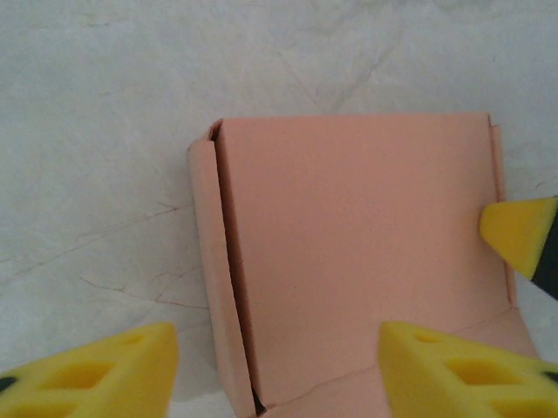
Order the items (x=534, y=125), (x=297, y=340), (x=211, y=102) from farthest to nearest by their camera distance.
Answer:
(x=534, y=125) → (x=211, y=102) → (x=297, y=340)

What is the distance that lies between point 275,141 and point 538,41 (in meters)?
0.259

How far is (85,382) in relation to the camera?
7.2 cm

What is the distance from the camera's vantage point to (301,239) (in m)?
0.129

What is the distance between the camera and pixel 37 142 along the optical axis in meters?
0.129

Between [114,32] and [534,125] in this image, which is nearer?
[114,32]

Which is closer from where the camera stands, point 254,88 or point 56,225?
point 56,225

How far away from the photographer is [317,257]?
0.431ft

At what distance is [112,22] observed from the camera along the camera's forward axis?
14.0cm

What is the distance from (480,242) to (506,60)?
15.6 cm

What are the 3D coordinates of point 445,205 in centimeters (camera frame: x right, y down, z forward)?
(8.0, -0.2, 15.9)

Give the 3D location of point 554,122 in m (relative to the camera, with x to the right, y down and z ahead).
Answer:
(0.218, -0.068, 0.263)

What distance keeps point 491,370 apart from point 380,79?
167mm

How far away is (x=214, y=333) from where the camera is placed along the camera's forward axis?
15.0 centimetres

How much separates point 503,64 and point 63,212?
28.6cm

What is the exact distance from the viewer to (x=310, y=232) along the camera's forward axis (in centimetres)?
13.0

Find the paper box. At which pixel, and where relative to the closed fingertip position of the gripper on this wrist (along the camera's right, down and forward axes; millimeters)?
(357, 252), offset (33, -18, 46)

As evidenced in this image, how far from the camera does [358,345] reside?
139mm
